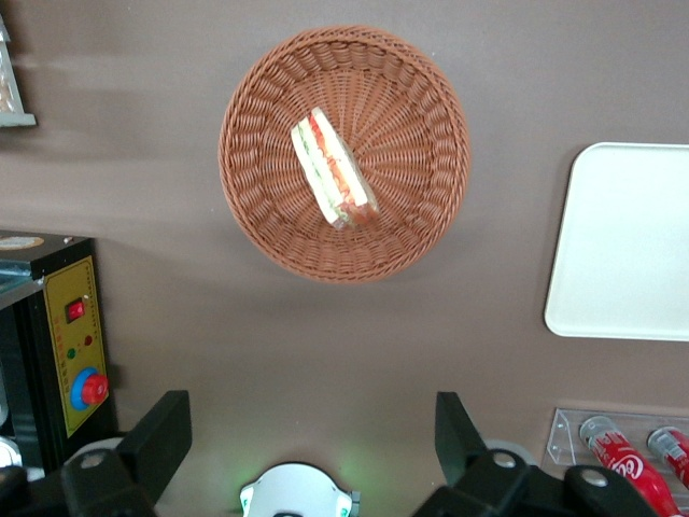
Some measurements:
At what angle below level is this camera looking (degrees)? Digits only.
73
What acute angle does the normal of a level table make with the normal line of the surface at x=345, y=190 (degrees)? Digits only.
38
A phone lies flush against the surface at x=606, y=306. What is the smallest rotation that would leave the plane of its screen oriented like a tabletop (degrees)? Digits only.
1
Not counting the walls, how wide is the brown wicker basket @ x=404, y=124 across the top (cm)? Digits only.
27.4
